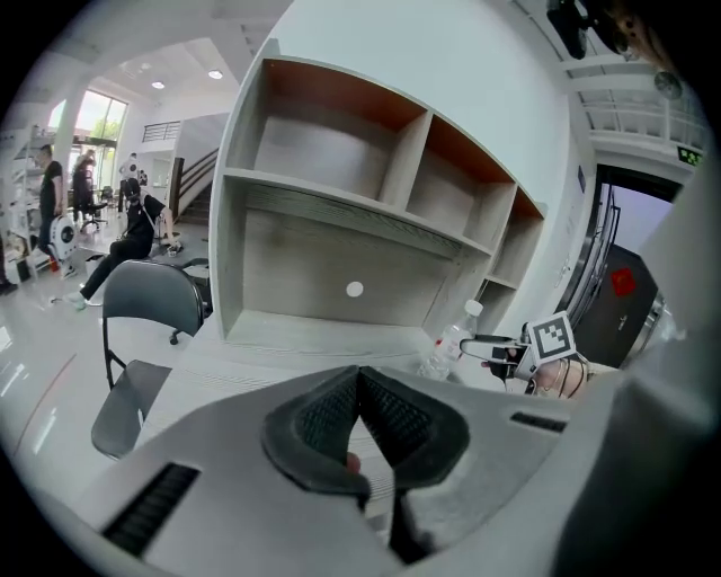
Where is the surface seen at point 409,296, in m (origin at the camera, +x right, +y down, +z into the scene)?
(0.167, 0.035, 0.560)

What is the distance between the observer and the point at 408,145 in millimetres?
281

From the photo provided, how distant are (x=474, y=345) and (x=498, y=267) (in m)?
0.552

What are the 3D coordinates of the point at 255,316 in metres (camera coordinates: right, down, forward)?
(-0.290, 0.082, 0.424)

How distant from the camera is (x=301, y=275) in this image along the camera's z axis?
43.9 cm

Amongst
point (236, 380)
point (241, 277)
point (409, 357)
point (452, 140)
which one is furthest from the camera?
point (409, 357)

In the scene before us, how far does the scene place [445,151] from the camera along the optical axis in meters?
0.343

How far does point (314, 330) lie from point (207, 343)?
0.872 feet

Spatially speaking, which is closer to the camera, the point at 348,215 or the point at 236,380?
the point at 236,380

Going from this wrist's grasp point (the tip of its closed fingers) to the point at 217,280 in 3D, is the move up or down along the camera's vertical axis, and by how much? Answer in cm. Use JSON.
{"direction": "up", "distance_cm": 6.6}

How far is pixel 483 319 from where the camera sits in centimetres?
63.7

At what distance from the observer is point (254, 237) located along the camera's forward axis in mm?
362

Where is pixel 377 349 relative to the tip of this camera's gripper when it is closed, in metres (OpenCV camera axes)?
(0.042, 0.123, 0.346)

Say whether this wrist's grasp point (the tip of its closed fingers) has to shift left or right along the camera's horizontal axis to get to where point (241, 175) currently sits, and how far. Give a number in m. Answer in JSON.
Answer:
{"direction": "left", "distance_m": 0.193}

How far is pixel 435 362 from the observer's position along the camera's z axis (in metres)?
0.343

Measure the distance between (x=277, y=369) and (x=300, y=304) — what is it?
0.204 m

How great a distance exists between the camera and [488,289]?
63.3 cm

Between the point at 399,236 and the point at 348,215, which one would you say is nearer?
the point at 348,215

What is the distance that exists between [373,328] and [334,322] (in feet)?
0.428

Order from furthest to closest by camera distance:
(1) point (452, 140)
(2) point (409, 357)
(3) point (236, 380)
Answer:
(2) point (409, 357)
(1) point (452, 140)
(3) point (236, 380)

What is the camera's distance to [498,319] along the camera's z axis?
573 millimetres

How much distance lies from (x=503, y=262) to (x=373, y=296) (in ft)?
1.872

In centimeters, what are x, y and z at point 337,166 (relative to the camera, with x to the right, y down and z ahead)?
(-5.3, -28.3, 34.7)

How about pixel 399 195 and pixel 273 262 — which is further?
pixel 273 262

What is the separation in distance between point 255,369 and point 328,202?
38.7cm

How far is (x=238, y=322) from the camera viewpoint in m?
0.379

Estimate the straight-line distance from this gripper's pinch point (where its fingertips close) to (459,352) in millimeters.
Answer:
282
